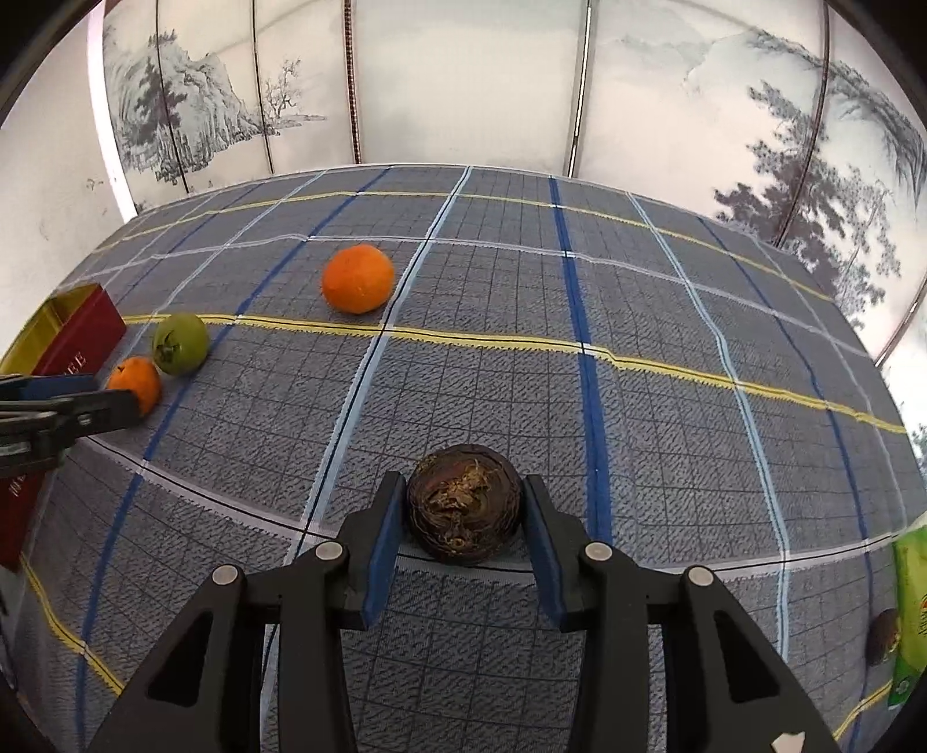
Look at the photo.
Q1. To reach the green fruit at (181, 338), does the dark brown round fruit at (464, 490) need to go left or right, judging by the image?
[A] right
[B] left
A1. B

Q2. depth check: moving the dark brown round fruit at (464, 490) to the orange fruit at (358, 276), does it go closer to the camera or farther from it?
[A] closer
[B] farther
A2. B

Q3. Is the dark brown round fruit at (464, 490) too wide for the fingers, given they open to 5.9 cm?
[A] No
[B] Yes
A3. A

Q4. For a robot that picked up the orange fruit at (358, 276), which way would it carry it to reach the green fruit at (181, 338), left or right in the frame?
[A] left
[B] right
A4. A

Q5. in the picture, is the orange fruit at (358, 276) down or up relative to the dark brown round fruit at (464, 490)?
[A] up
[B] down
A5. A

